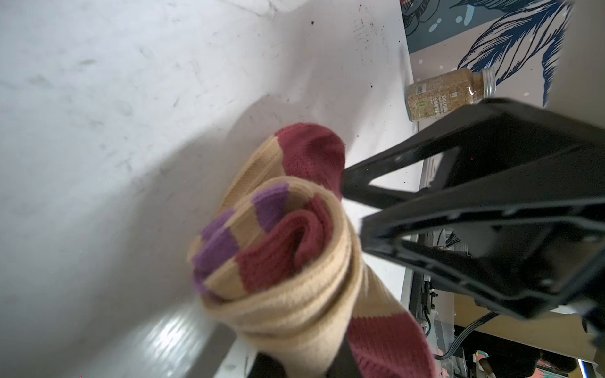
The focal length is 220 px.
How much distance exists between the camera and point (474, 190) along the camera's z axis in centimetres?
7.6

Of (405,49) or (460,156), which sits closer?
(460,156)

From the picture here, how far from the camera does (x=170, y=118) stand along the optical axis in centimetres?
7.1

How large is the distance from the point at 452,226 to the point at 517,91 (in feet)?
1.719

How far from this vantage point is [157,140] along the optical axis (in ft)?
0.222

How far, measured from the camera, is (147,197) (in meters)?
0.066

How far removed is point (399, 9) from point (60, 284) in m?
0.491

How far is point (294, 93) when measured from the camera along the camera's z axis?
12.4cm

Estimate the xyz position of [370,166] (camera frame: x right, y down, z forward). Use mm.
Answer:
(33, -11, 107)

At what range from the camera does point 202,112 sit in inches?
3.11

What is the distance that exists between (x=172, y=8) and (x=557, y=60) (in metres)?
0.579

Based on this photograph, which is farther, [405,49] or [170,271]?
[405,49]

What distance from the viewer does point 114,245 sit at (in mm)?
61

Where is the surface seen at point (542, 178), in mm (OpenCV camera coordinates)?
(78, -3, 70)

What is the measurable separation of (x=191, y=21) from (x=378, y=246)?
106mm

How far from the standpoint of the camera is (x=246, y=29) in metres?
0.096

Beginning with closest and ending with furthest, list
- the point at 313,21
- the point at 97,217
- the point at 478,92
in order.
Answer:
the point at 97,217
the point at 313,21
the point at 478,92

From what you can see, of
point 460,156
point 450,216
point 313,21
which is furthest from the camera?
point 313,21

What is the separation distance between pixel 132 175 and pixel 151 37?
41 millimetres

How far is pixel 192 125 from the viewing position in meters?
0.076

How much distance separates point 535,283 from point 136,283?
0.471 feet

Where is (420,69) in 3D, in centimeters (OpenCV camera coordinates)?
(25.8, -24.6, 46.7)
